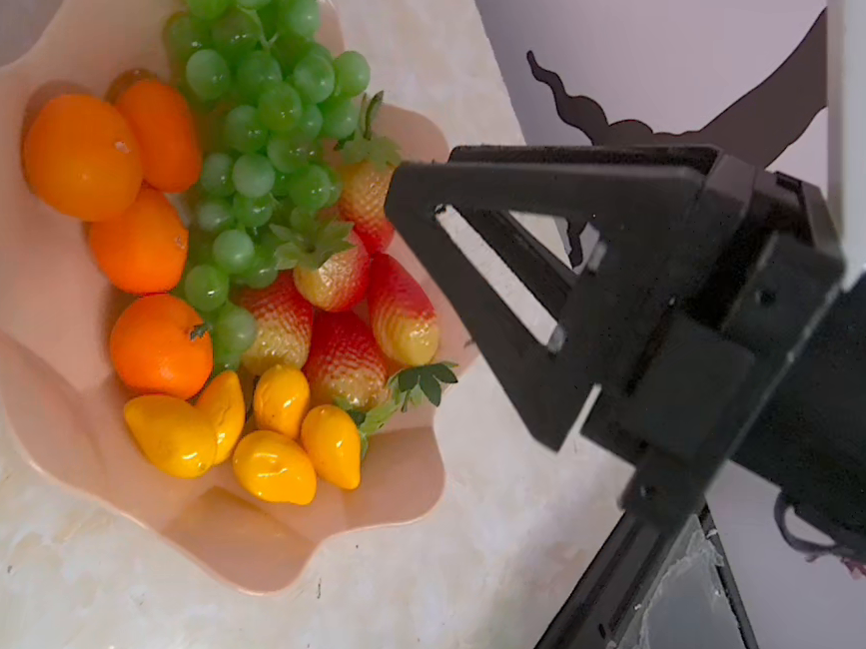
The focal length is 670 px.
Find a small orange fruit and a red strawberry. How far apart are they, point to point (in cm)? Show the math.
Small orange fruit: at (79, 143), depth ≈ 23.3 cm
Red strawberry: at (345, 371), depth ≈ 31.5 cm
Difference in the image plane ≈ 12.0 cm
Depth difference = 31.5 - 23.3 = 8.2 cm
Total distance = sqrt(difference in the image plane^2 + depth difference^2) = sqrt(12.0^2 + 8.2^2) = 14.5 cm
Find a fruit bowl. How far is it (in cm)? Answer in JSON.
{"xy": [52, 305], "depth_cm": 24.9}
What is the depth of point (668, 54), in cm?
53.5
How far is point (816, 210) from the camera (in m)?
0.147
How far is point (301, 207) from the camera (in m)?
0.302
